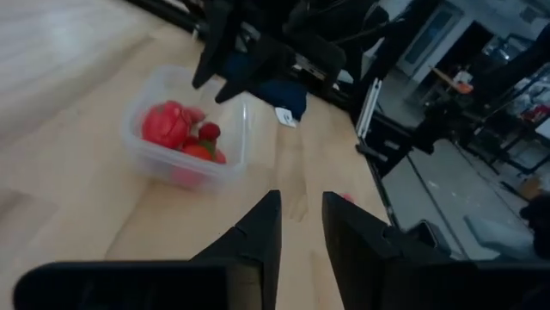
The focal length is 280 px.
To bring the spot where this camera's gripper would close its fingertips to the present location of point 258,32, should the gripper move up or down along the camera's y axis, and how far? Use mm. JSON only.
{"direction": "up", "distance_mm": 144}

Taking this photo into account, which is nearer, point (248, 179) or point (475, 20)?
point (248, 179)

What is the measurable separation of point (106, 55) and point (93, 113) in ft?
0.501

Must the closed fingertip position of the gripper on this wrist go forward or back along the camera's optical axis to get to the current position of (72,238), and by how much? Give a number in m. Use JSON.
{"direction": "forward", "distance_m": 0.099}

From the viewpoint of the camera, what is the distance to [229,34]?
285mm

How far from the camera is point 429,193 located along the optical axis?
2.275m

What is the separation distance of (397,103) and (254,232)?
3.655 m

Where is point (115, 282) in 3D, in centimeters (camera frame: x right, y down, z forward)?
(-2.1, 1.6, 3.5)

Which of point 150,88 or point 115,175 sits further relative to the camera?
point 150,88

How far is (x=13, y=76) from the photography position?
0.980ft

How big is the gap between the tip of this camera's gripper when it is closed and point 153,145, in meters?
0.190

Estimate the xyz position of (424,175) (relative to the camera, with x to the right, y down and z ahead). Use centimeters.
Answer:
(134.5, 16.0, 251.5)

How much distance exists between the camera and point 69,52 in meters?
0.378

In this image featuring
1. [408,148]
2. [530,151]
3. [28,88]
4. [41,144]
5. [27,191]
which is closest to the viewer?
[27,191]

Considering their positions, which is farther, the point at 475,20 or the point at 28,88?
the point at 475,20

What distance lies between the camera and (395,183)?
210.1cm

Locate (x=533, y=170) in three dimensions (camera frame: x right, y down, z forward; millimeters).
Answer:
(2943, 153, 3160)

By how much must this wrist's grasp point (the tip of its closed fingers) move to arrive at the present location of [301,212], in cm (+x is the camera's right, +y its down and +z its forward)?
(2.2, 5.3, 26.0)

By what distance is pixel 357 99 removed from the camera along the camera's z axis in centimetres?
71.6

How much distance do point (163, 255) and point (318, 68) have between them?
0.218 meters

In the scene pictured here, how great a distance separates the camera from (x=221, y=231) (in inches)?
11.16

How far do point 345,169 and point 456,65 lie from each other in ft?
13.770

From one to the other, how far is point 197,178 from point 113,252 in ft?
0.331

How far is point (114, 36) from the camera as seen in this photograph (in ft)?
1.555

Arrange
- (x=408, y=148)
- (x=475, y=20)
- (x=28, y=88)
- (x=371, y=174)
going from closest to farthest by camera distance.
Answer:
(x=28, y=88)
(x=371, y=174)
(x=408, y=148)
(x=475, y=20)

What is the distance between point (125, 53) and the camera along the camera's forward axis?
0.447 m

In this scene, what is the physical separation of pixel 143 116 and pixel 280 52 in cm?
16.8
